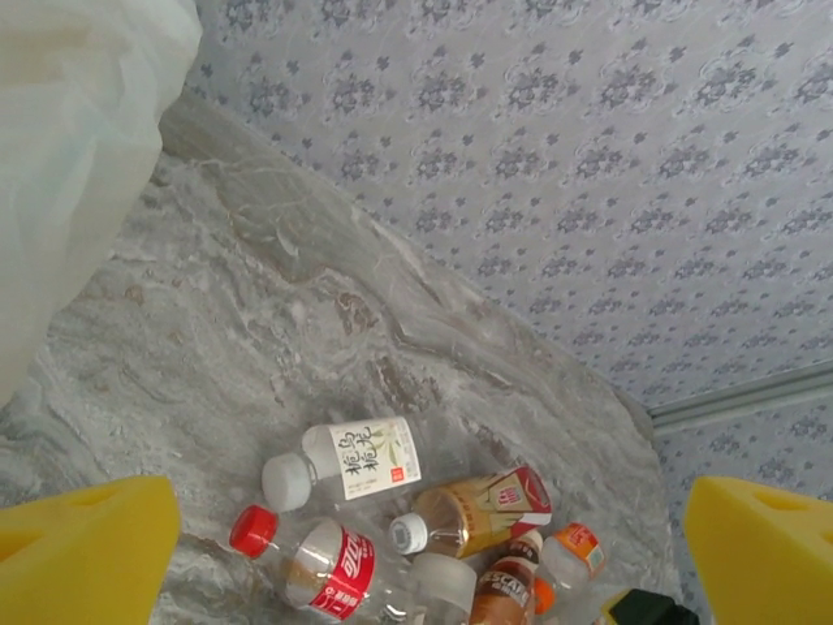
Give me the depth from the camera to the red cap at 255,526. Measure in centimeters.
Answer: about 33.3 centimeters
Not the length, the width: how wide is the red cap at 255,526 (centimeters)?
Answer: about 2.6 centimeters
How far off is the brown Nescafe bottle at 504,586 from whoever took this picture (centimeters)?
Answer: about 46.1 centimeters
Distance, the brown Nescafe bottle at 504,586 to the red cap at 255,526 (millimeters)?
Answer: about 248 millimeters
